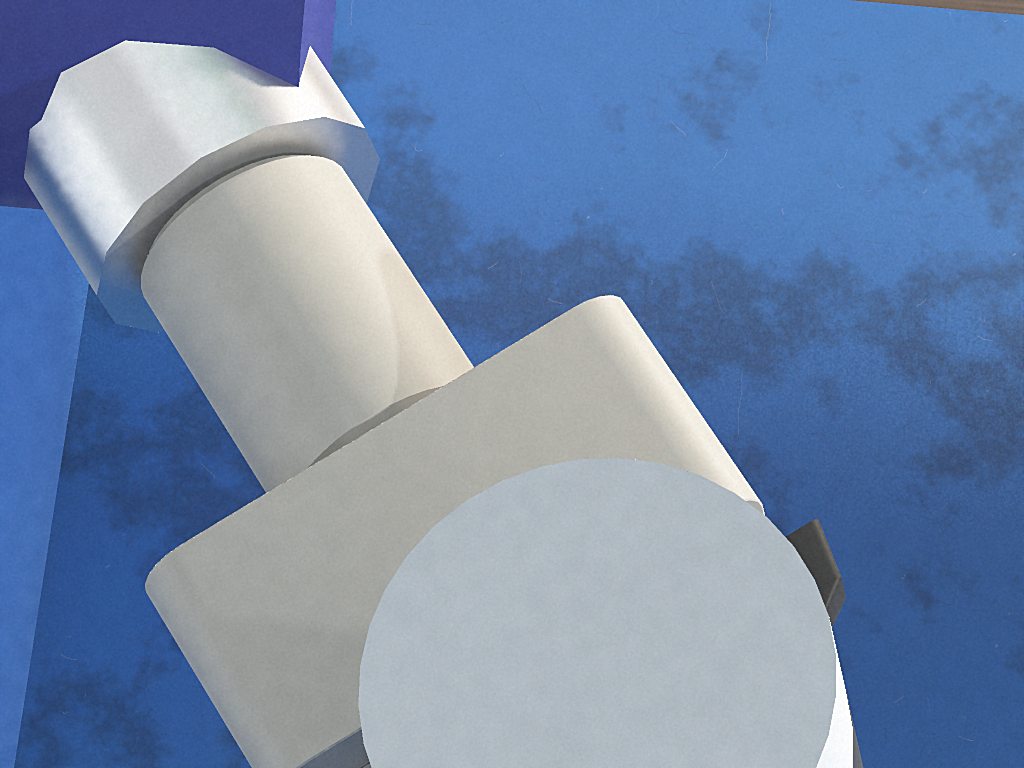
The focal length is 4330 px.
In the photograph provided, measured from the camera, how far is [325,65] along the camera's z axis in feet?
3.52

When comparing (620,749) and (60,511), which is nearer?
(620,749)

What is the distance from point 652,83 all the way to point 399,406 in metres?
1.17

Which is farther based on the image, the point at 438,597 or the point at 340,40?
the point at 340,40

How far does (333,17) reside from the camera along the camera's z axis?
42.74 inches

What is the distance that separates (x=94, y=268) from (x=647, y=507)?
23.8cm

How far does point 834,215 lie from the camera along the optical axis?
208.0 cm

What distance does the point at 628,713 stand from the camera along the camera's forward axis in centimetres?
78.6

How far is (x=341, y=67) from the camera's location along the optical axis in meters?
2.11

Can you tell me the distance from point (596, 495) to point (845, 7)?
1.35 meters

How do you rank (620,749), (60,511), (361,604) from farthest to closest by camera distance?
1. (60,511)
2. (361,604)
3. (620,749)

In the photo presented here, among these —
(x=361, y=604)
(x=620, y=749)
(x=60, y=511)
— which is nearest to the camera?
(x=620, y=749)

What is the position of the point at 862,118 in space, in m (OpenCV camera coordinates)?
(0.170, -0.129, 2.105)

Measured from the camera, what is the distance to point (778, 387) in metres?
2.04

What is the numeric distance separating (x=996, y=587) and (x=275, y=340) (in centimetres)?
106.3

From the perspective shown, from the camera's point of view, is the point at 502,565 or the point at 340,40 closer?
the point at 502,565

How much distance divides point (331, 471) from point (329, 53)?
0.16 metres

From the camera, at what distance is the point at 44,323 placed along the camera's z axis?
1918 millimetres

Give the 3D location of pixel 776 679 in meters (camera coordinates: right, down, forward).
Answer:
(0.048, 0.054, 0.784)

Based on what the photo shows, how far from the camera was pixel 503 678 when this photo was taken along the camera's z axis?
79.2 centimetres

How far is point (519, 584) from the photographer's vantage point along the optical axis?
0.80 metres

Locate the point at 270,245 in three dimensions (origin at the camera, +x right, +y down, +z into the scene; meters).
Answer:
(-0.055, -0.031, 0.980)

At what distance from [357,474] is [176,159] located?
8.7 centimetres
